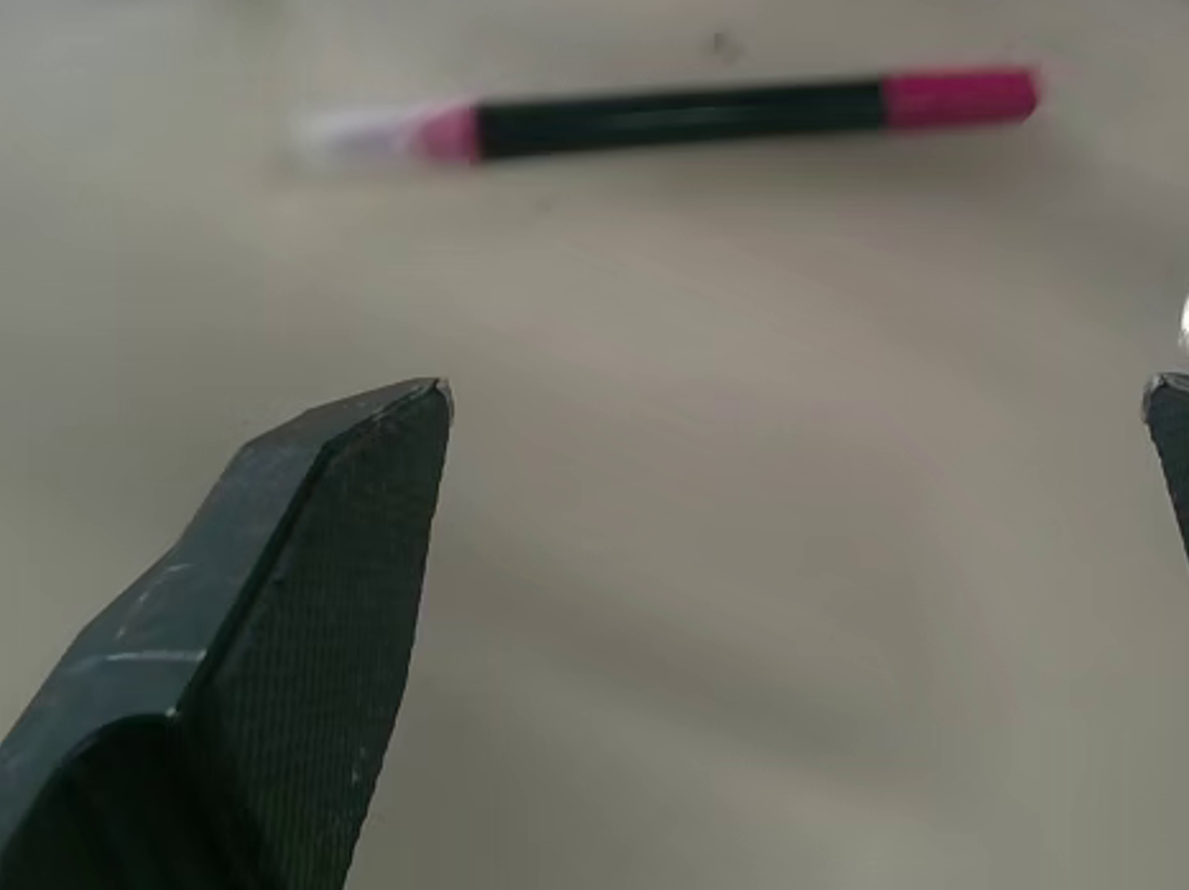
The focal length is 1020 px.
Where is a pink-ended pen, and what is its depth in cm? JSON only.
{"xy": [478, 131], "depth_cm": 18.5}
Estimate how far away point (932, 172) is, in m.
0.188
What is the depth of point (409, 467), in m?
0.089
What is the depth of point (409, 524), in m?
0.088
